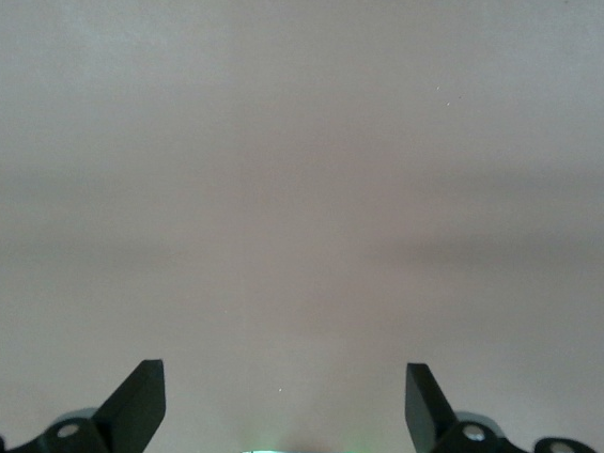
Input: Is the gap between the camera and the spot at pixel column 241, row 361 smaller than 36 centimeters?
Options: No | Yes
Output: No
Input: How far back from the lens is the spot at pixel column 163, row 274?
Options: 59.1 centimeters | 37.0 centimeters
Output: 59.1 centimeters
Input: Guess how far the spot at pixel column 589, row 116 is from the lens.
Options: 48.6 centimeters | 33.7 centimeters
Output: 48.6 centimeters
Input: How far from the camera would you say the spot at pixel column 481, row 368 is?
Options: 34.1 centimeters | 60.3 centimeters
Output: 60.3 centimeters
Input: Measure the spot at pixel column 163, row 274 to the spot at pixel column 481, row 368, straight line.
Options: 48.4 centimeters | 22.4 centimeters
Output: 48.4 centimeters
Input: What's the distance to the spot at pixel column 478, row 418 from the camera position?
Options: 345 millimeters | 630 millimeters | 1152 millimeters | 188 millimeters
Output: 630 millimeters
